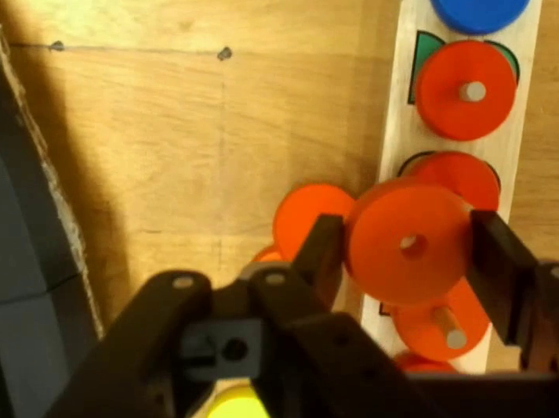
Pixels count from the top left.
<question>Which vertical direction in the frame gets the blue disc seen at 477,10 over to the orange disc seen at 408,258?</question>
<answer>down</answer>
<question>Estimate the width of the orange disc seen at 408,258: is it below 8 cm?</question>
<answer>yes</answer>
<question>Answer down or up: on screen, which way is the orange disc seen at 408,258 from the pale wooden peg board seen at 403,137?</question>
<answer>down</answer>
